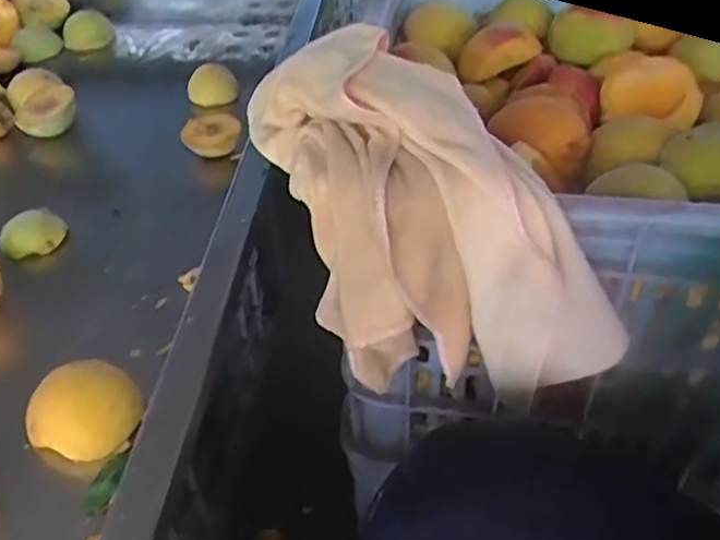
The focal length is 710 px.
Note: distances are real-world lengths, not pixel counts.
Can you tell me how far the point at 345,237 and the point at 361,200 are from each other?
0.079 ft

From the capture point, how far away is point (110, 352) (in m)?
0.53

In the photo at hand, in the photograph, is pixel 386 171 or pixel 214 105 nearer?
pixel 386 171

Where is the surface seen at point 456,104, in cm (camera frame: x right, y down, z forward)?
(5.6, -9.6, 41.3)

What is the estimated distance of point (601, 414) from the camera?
0.50m

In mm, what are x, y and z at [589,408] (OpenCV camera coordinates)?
(160, 96, 499)

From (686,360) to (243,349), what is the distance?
59.4cm

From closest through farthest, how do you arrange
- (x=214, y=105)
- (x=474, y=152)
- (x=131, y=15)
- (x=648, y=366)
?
(x=474, y=152)
(x=648, y=366)
(x=214, y=105)
(x=131, y=15)

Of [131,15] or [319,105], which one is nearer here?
[319,105]

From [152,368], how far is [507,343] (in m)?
0.26

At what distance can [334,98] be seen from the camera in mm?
417

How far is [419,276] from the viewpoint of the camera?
0.39 metres

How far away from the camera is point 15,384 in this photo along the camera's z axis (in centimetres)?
52.0

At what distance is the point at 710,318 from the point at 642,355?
51 mm

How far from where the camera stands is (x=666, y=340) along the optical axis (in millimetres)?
445

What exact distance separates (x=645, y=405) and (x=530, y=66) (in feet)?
0.89

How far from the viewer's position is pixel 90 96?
35.86 inches

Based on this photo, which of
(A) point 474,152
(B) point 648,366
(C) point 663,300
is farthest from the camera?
(B) point 648,366

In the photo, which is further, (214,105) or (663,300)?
(214,105)

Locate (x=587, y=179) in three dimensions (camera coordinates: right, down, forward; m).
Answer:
(0.150, -0.060, 0.470)

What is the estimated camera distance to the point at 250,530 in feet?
2.62

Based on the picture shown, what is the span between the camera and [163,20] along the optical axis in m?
0.94

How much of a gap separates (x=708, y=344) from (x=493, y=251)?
0.17 m
